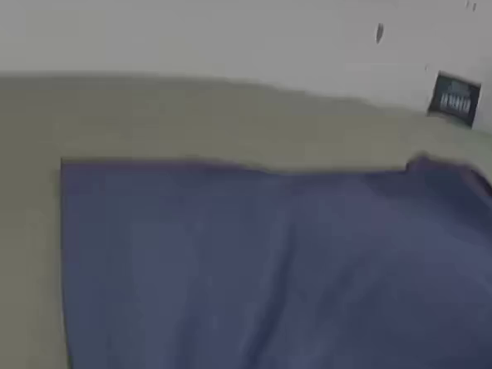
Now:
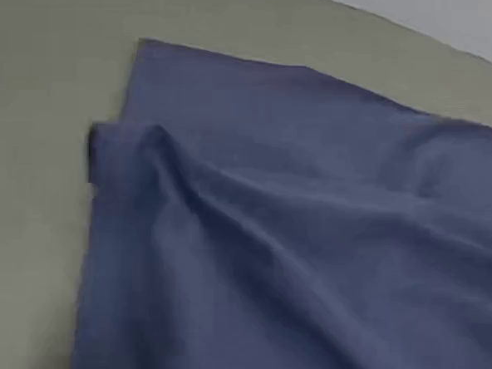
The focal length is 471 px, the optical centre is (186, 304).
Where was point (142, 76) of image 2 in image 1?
[71, 195]
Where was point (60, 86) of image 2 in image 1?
[13, 217]
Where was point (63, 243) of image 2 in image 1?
[56, 338]
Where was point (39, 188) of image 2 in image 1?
[26, 302]
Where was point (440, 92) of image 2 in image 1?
[313, 147]
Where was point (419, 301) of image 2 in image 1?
[309, 325]
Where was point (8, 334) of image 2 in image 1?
out of view
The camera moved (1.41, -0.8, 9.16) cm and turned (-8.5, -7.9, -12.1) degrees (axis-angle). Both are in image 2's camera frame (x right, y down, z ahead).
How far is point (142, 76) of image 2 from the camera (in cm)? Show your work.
Same point in image 1: (71, 195)
Lens distortion: too large to triangulate
Estimated depth ≈ 31.2 cm
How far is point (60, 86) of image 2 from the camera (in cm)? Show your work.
Same point in image 1: (13, 217)
Lens distortion: too large to triangulate
Estimated depth ≈ 28.7 cm
